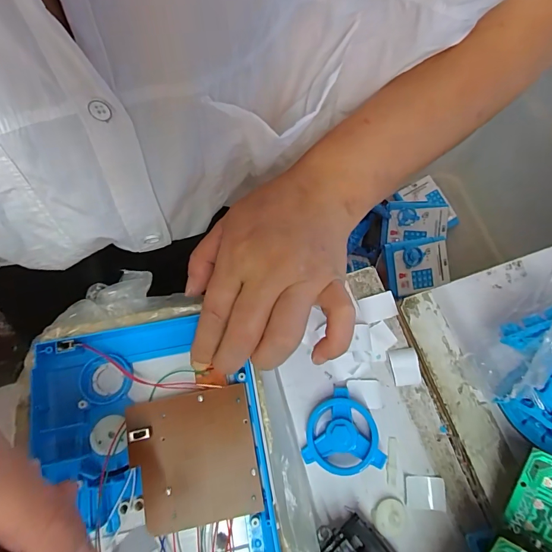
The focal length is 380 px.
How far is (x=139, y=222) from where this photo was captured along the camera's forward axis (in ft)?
0.768

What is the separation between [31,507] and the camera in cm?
13.4

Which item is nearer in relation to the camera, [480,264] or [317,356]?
[317,356]

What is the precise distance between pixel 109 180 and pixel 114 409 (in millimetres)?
143

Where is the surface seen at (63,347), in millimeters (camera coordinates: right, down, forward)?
(-134, 45, 237)

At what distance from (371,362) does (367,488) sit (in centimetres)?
8.6

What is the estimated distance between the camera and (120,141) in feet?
0.660

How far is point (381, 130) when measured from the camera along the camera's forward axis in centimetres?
24.0

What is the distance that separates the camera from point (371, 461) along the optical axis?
24.7 cm

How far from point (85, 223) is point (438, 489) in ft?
0.946

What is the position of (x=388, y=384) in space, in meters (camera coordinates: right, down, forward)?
(0.085, 0.082, 0.284)

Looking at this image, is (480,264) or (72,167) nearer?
(72,167)

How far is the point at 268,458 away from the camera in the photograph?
228mm

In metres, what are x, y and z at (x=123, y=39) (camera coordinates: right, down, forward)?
(-0.071, -0.110, 0.175)

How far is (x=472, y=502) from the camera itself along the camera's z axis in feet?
0.862

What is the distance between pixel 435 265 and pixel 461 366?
709 millimetres

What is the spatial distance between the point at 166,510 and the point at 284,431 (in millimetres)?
81

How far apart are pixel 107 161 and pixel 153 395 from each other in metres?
0.148

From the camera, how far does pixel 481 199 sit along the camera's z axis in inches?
42.82

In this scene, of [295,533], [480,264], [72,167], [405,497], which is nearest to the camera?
[72,167]

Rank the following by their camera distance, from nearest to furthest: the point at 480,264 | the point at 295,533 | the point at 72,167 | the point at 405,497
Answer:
1. the point at 72,167
2. the point at 295,533
3. the point at 405,497
4. the point at 480,264

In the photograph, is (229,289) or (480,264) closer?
(229,289)

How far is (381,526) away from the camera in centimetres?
25.2
